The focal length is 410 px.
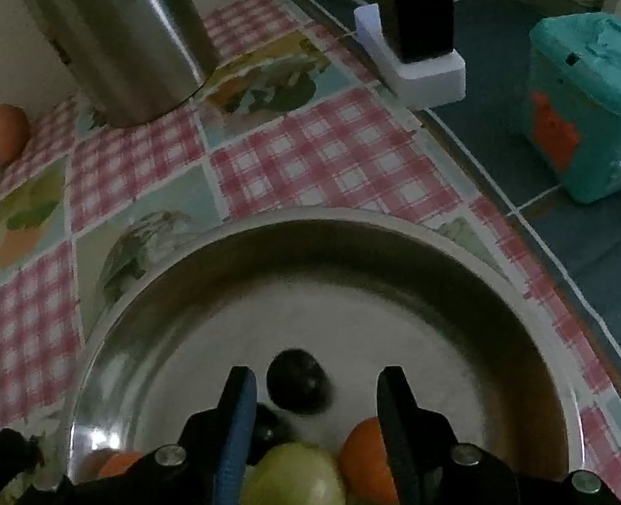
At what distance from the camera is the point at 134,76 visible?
0.299m

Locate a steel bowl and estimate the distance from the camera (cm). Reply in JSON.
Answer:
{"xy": [315, 223], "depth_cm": 19.9}

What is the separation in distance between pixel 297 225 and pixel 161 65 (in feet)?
0.698

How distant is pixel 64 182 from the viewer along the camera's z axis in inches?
12.62

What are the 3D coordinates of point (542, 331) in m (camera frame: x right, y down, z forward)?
(0.094, 0.031, 0.146)

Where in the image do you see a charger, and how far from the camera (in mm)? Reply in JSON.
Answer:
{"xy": [421, 26], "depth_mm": 224}

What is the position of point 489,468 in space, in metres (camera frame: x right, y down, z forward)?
(0.036, 0.042, 0.068)

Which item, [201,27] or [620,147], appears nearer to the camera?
[620,147]

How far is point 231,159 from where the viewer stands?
279mm

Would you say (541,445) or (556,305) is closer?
(541,445)

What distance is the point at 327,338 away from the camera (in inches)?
7.88

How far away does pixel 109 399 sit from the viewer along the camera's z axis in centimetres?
19.1

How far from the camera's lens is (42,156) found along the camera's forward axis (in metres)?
0.361

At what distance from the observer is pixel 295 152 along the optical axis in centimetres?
26.9

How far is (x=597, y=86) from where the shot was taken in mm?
144

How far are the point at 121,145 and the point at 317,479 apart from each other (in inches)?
12.15

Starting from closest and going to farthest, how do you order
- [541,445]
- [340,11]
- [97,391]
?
[541,445], [97,391], [340,11]

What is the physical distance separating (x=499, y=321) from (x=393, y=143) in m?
0.139

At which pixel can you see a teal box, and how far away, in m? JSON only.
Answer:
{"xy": [603, 113], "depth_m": 0.149}

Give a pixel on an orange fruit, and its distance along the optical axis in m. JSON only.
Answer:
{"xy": [367, 461], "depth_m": 0.142}

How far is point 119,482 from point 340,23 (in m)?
0.384

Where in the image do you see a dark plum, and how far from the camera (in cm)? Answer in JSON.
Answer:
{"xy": [298, 383], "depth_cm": 17.2}
